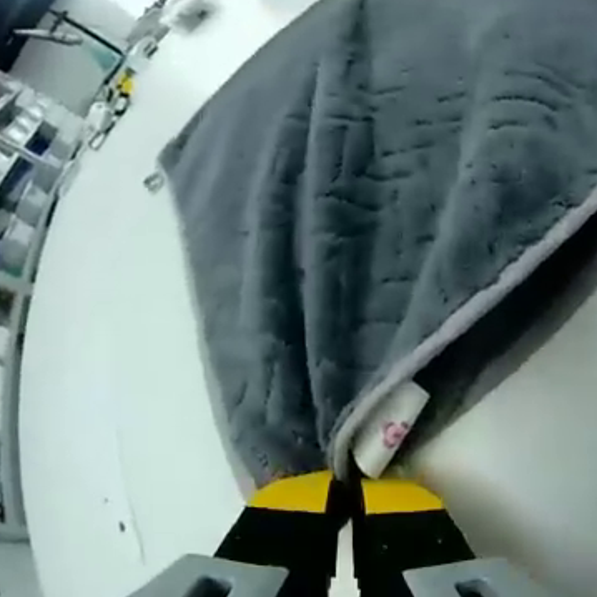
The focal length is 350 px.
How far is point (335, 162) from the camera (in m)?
0.128
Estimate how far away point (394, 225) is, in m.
0.119
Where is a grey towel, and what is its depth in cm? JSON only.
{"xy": [394, 162], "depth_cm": 12.2}
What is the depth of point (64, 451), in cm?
30.4
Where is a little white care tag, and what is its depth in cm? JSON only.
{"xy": [379, 436], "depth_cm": 10.5}
